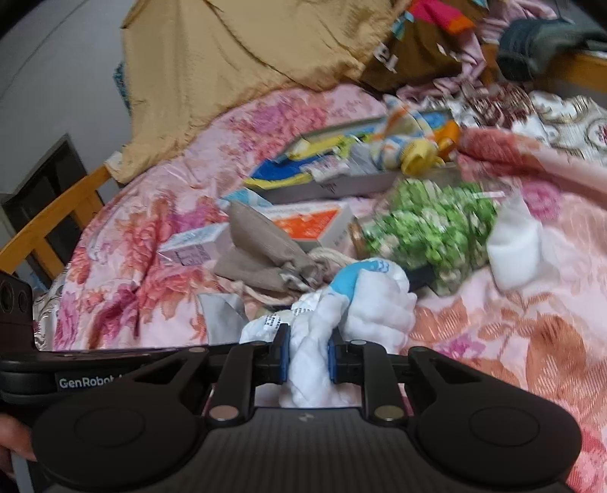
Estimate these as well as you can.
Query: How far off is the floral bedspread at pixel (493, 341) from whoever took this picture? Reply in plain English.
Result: That's 15.5 cm.
